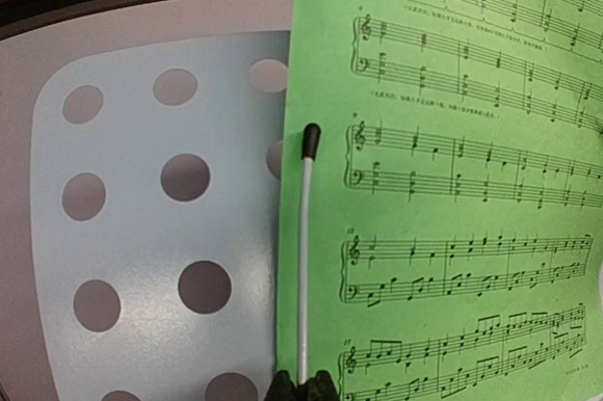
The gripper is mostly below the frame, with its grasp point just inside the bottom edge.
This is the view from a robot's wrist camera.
Question: how much do we translate the arm in the plane at right angles to the fingers to target the green sheet at x=456, y=73
A rough figure will do. Answer in a sentence.
Answer: In the plane at right angles to the fingers, the tool must move to align with the green sheet at x=456, y=73 by 7 centimeters to the right and 8 centimeters up.

Question: How far is the green sheet at x=456, y=73 in front of your fingers, counting only the gripper's forward direction? A rough figure will do. Answer in a sentence.
Answer: Ignoring sideways offset, the green sheet at x=456, y=73 is ahead of the fingertips along the approach axis by 9 centimeters.

